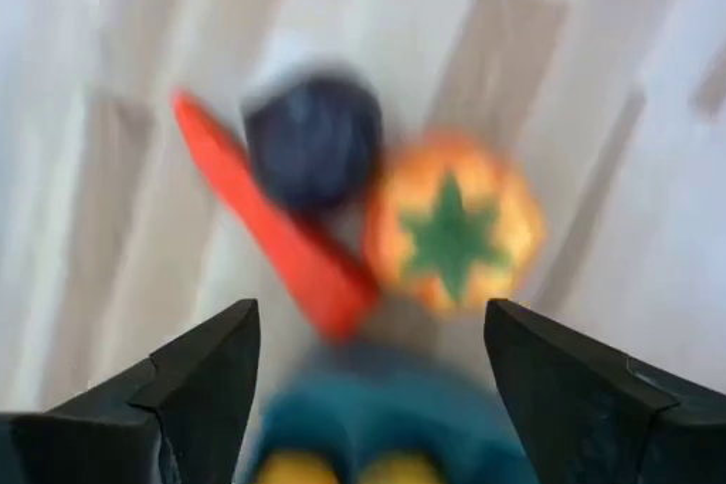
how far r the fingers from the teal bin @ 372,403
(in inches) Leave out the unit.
6.9

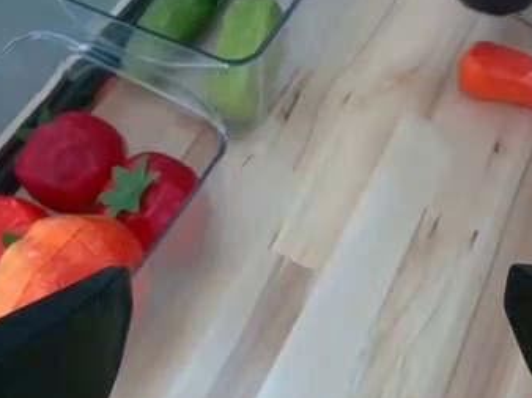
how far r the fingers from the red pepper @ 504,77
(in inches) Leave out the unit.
12.7

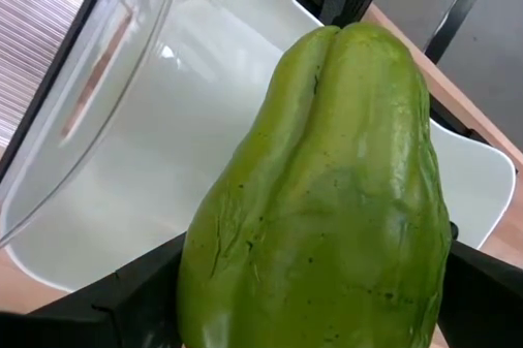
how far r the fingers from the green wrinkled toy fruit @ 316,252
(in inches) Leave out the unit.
1.5

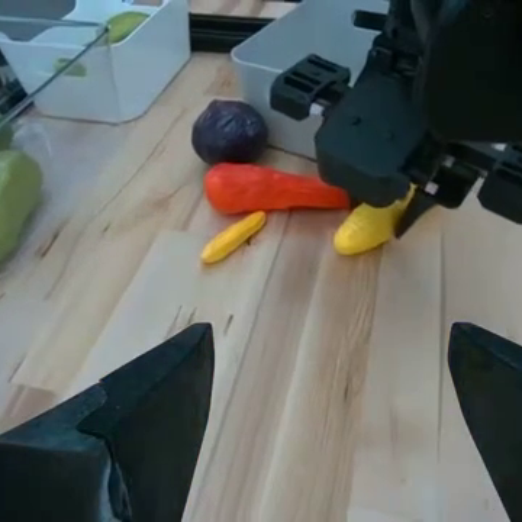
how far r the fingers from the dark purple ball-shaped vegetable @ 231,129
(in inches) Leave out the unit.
12.5

